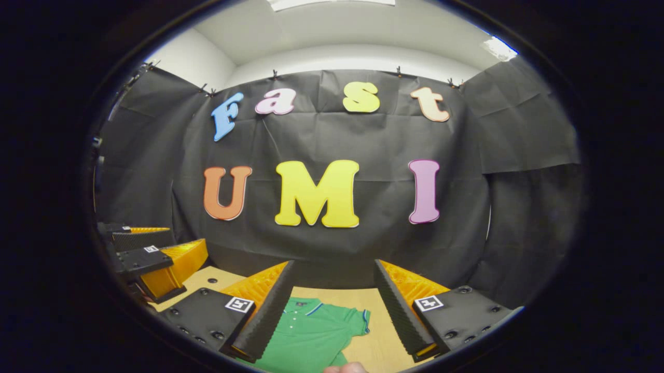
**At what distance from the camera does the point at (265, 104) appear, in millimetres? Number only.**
780

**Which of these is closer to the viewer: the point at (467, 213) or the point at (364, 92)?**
point at (467, 213)

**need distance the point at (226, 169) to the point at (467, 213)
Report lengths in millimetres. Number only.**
1209

